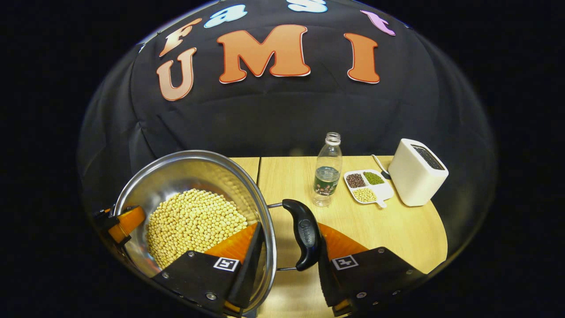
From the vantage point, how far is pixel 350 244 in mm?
93

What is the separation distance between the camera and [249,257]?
8.5 cm

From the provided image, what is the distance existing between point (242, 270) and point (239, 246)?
33 millimetres

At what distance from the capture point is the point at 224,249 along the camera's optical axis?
0.303 ft

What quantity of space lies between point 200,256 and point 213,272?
21mm

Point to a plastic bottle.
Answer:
[327,170]

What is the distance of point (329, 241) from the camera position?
0.10 m

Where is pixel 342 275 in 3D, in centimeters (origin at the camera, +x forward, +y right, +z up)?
(5.4, 3.4, -6.4)

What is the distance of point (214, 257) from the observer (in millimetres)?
73

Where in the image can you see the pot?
[185,170]

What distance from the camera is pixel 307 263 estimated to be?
3.85 inches

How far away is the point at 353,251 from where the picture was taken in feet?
0.27

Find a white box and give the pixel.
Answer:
(417,172)

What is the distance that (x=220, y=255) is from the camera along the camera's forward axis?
8.3 centimetres

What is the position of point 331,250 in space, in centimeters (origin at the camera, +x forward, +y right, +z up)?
(8.9, 3.8, -6.6)
